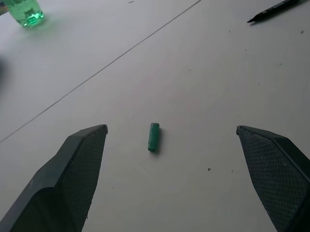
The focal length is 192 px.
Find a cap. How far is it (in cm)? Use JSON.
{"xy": [153, 137], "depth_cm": 20.5}
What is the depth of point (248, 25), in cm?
29.3
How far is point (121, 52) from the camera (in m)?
0.299
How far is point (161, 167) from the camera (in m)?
0.192
